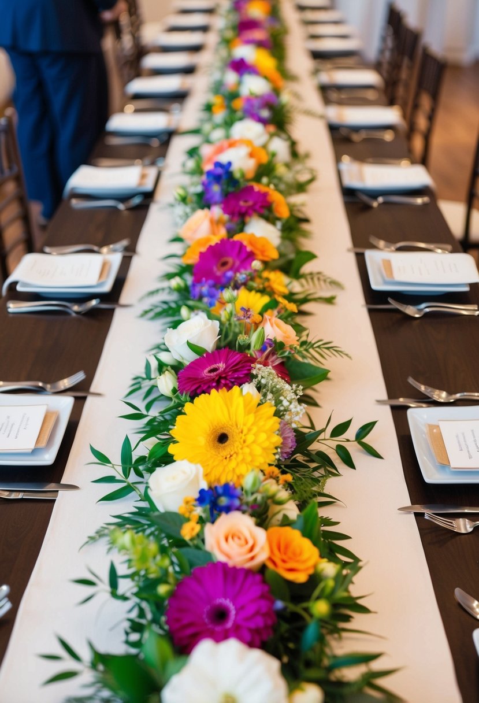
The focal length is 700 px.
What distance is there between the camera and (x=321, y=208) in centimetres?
236

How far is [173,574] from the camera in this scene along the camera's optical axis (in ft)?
2.94

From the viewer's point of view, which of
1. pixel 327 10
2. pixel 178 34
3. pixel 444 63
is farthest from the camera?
pixel 327 10

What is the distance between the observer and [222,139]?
2.36 m

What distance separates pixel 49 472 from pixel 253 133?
52.9 inches

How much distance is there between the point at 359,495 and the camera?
4.04 feet

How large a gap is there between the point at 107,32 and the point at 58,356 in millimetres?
7697

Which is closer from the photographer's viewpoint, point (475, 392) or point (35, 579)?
point (35, 579)

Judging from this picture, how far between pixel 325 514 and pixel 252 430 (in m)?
0.25

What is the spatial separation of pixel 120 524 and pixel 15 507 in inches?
9.0

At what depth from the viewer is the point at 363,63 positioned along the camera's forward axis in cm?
426

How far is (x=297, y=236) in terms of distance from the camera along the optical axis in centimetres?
212

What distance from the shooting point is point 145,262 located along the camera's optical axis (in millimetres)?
2021

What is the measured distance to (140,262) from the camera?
79.6 inches

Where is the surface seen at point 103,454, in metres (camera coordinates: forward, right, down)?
(1.28, -0.25, 0.19)

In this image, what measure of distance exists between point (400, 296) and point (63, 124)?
2661 mm

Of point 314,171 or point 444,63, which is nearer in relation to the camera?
point 314,171

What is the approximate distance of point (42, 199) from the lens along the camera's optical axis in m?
4.07

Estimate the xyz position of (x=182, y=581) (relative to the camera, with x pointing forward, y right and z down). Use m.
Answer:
(0.85, -0.07, 0.28)

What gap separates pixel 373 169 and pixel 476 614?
72.5 inches

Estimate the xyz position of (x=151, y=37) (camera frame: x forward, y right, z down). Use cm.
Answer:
(652, -82, -292)

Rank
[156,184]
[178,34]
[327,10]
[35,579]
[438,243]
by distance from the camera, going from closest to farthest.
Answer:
[35,579], [438,243], [156,184], [178,34], [327,10]

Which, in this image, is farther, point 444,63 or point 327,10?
point 327,10
